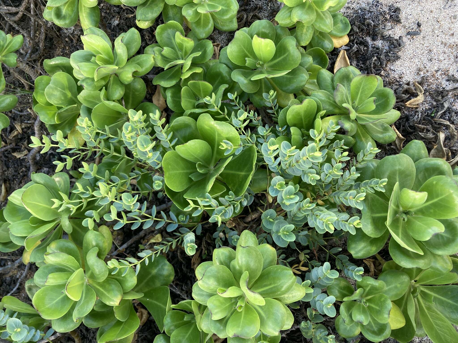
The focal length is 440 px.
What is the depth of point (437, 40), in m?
0.65
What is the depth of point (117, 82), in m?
0.54
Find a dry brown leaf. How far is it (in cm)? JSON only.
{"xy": [440, 148], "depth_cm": 60.6}
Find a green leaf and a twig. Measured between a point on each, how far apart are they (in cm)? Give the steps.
Green leaf: pixel (216, 135), depth ≈ 47.2 cm
Twig: pixel (140, 234), depth ≈ 62.7 cm
Difference across the image ≈ 17.4 cm
Depth difference = 62.7 − 47.2 = 15.5 cm
Straight-line distance = √(difference across the image² + depth difference²) = √(17.4² + 15.5²) = 23.3 cm
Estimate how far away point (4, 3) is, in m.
0.75
